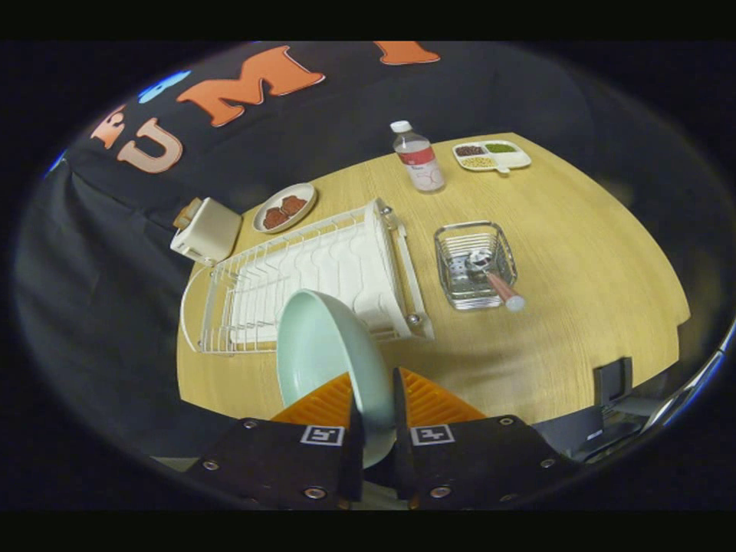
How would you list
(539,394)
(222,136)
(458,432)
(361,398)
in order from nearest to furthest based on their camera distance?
1. (458,432)
2. (361,398)
3. (539,394)
4. (222,136)

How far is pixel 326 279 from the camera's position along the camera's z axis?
1.379 feet

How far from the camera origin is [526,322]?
266 mm

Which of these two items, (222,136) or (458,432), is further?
(222,136)

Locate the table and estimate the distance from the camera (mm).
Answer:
(586,253), 260 mm

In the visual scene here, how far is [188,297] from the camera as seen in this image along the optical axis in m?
0.645

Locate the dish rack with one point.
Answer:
[303, 284]

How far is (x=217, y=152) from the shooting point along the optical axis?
528 mm

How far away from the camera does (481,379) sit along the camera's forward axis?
0.257 metres

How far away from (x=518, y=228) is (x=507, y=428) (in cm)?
35.6

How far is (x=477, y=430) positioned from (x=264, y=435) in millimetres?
75

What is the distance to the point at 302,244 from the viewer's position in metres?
0.491

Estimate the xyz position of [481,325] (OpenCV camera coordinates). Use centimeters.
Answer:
(14.4, 7.1, 29.2)

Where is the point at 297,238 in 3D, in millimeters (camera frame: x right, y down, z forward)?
(-151, -94, 520)

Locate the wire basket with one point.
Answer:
(475, 264)

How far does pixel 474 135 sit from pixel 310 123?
0.421 metres

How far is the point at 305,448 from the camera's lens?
2.42 inches

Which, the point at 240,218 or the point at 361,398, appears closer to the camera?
the point at 361,398

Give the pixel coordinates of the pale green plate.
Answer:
(326, 352)

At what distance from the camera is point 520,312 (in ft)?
0.906

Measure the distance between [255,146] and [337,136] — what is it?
22.0 cm
